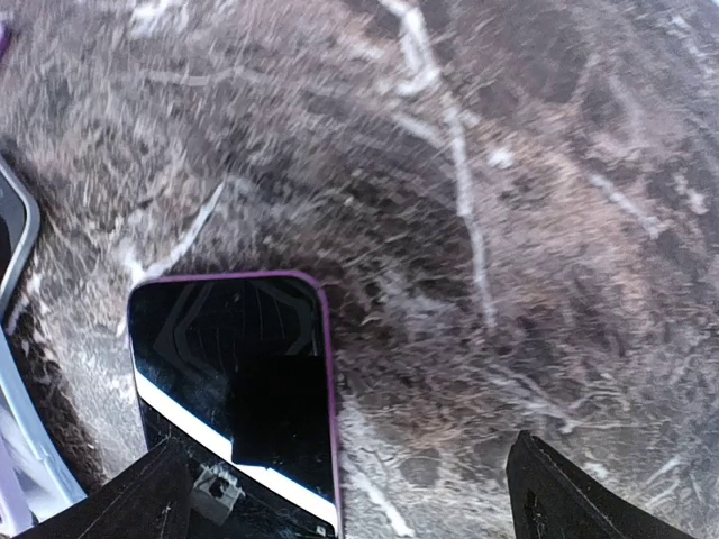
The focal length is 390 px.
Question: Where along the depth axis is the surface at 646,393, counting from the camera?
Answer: The depth is 0.127 m.

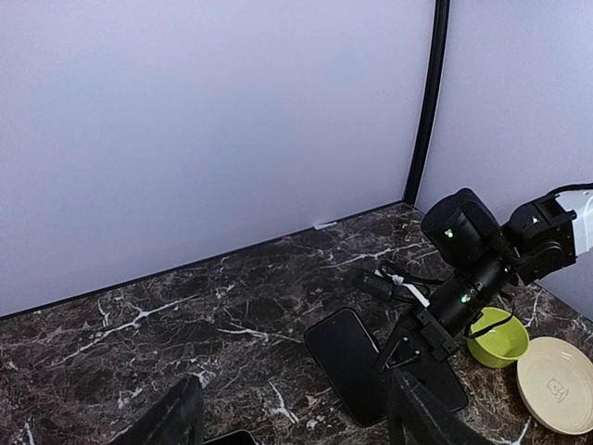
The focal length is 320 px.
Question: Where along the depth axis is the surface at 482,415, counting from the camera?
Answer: The depth is 0.332 m.

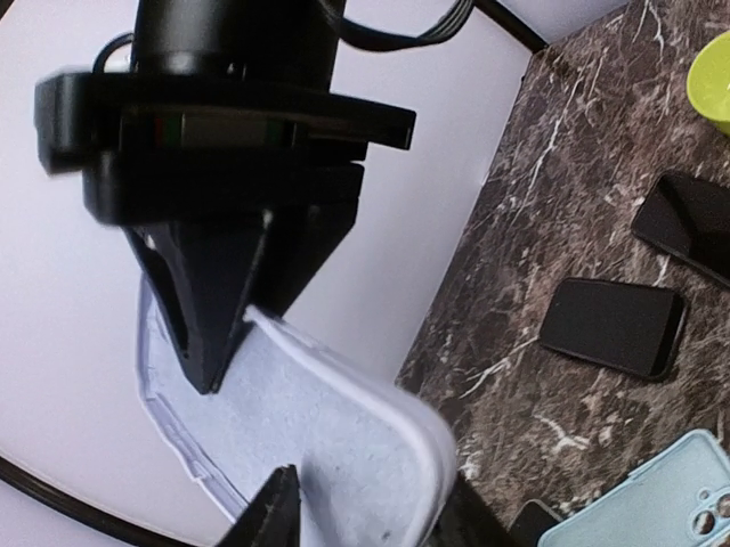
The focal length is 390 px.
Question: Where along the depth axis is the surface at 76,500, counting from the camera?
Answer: The depth is 0.487 m.

